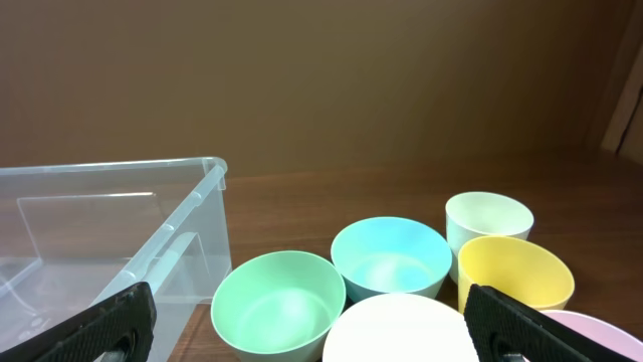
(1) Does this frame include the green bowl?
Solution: Yep
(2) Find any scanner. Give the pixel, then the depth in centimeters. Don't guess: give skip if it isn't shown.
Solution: skip
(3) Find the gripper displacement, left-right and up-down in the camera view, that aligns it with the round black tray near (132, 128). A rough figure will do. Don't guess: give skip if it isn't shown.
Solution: skip
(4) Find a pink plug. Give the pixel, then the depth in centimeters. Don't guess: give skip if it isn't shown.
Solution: skip
